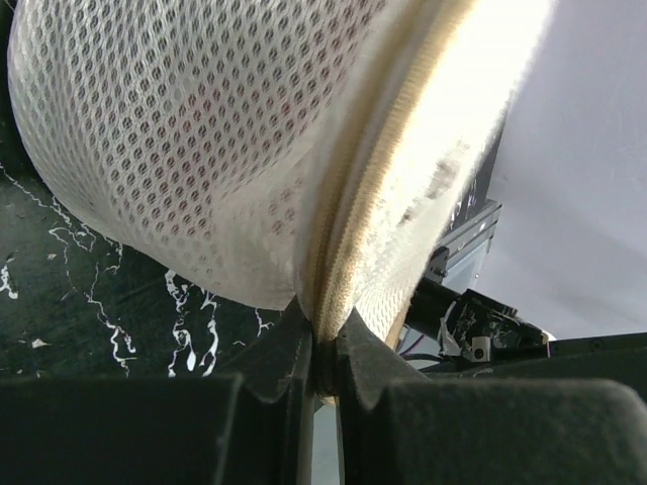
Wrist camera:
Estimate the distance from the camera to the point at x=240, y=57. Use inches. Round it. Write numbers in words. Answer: five inches
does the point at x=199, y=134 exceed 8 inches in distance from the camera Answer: nope
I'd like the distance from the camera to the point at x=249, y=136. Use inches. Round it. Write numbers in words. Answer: five inches
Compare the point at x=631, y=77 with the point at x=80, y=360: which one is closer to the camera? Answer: the point at x=80, y=360
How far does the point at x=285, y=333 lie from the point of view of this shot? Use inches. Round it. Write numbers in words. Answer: four inches
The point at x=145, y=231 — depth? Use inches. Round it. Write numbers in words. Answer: six inches
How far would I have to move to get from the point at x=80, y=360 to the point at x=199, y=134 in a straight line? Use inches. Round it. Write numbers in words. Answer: six inches
